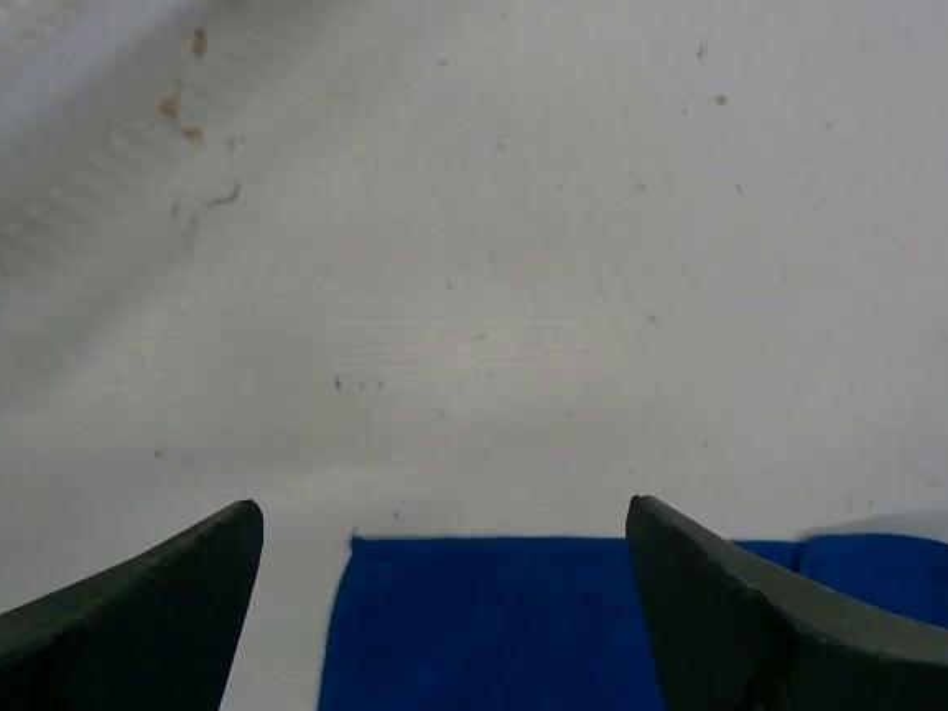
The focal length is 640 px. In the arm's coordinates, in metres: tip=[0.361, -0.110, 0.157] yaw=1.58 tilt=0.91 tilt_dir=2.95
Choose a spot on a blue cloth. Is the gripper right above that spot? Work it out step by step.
Blue cloth: at (491, 665)
Spot straight below the gripper: (377, 467)
Gap right in the picture ≈ 0.053 m
Gap up in the picture ≈ -0.093 m
Picture right, in the arm's axes = (cos(yaw), sin(yaw)) = (cos(1.58), sin(1.58)) = (-0.009, 1.000)
Picture up, in the arm's axes = (-sin(yaw), cos(yaw)) = (-1.000, -0.009)
Move = gap right * picture right + gap up * picture up = 0.053 * (-0.009, 1.000) + (-0.093) * (-1.000, -0.009) = (0.093, 0.054) m
New position = tip + move = (0.361, -0.110) + (0.093, 0.054) = (0.454, -0.056) m
Distance to move = sqrt(0.093^2 + 0.054^2) = 0.108 m
Lined up (within 0.02 m)? 0.108 >= 0.02, so no
